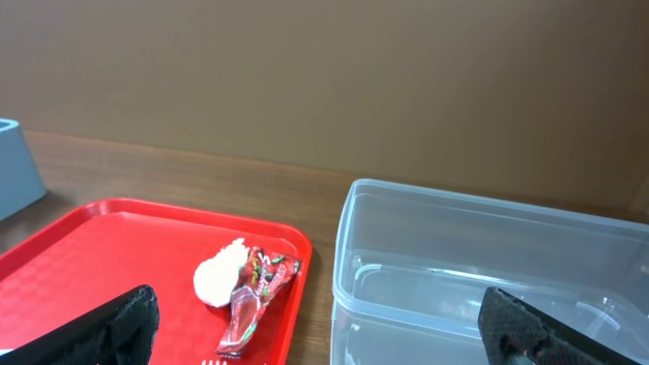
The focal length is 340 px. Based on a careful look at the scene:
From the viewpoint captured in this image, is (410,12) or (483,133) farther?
(483,133)

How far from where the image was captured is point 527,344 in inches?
2.96

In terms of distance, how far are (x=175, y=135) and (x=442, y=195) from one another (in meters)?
0.493

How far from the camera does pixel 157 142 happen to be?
2.069 feet

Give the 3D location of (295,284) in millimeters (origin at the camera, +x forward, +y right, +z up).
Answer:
(346, -30, -106)

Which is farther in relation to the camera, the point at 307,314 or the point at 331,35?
the point at 331,35

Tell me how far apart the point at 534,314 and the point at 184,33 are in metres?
0.599

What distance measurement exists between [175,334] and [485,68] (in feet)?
1.751

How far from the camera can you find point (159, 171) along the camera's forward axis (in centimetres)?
55.8

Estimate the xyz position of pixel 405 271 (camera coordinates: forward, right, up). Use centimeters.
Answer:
(39.2, 9.4, -10.3)

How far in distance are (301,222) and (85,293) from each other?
25.2cm

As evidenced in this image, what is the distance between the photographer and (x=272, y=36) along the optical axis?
1.715ft

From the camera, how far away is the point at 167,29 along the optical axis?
0.534m

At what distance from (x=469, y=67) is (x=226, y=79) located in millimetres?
391

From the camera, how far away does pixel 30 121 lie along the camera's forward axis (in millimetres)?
637

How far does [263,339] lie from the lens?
0.292 metres

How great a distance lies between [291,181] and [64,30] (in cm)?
45.9

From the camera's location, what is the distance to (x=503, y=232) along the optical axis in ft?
1.193

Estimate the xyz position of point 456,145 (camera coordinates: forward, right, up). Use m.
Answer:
(0.574, 0.225, 0.063)

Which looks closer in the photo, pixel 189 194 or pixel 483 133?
pixel 189 194

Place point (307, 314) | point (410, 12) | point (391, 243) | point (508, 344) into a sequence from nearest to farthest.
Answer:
1. point (508, 344)
2. point (307, 314)
3. point (391, 243)
4. point (410, 12)

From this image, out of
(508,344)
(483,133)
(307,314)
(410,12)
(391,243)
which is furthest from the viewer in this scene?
(483,133)

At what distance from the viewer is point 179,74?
567mm
